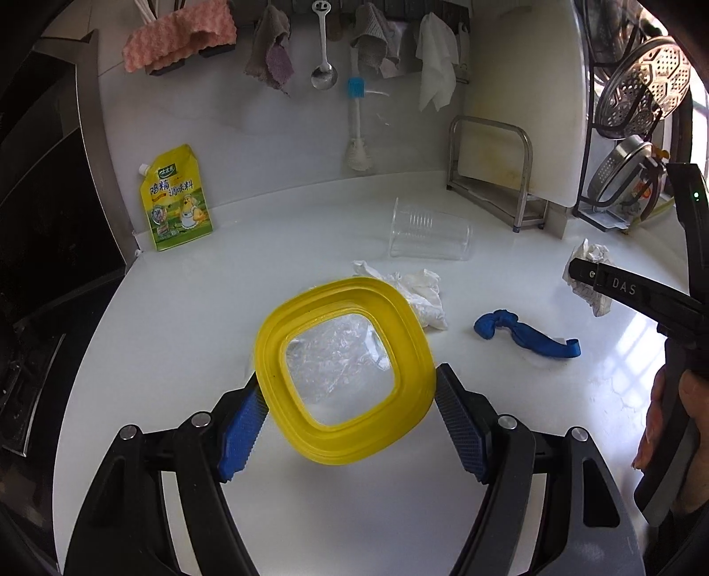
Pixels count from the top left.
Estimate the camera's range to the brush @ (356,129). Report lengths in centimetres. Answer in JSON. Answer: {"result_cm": 43}
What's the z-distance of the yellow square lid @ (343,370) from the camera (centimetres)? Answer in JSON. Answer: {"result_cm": 20}
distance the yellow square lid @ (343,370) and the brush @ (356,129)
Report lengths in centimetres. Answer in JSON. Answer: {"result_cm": 42}
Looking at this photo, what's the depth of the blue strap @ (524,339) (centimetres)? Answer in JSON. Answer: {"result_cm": 20}
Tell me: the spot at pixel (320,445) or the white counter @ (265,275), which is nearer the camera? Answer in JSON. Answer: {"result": "spot at pixel (320,445)"}
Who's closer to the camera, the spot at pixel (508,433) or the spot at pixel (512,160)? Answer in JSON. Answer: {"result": "spot at pixel (508,433)"}
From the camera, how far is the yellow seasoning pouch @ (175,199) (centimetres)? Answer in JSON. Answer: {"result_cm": 39}
